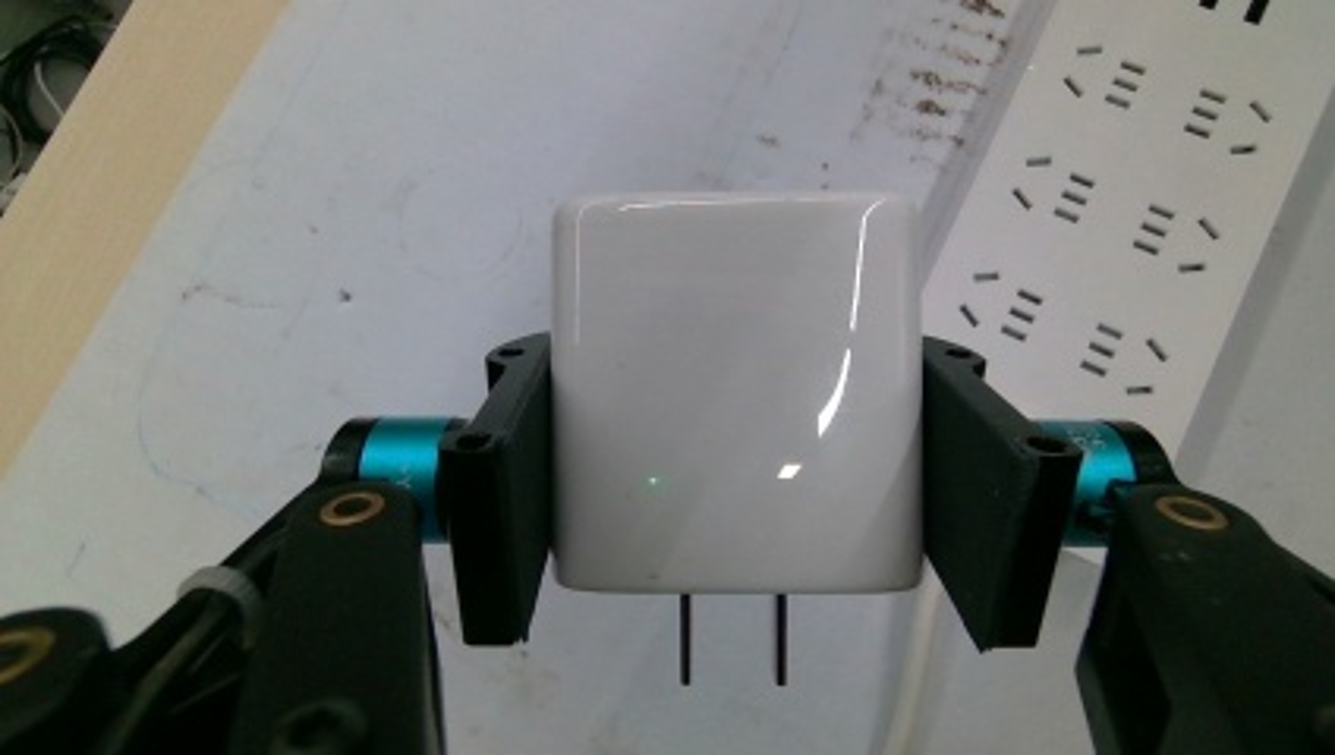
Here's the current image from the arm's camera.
- If a flash went off at the camera, which object would its light reach last, the white plastic charger block at <738, 331> or the power strip at <1109, 231>?
- the power strip
- Sweeping your eyes across this photo in one direction, from which side, left or right, should you start so that the power strip at <1109, 231> is seen before the white plastic charger block at <738, 331>?
- right
- Suppose someone at the camera is told the power strip at <1109, 231> is rightward of the white plastic charger block at <738, 331>. Were they told the truth?
- yes
- To get the power strip at <1109, 231> sharp after focusing on the white plastic charger block at <738, 331>, would the focus have to move closer in?
- no
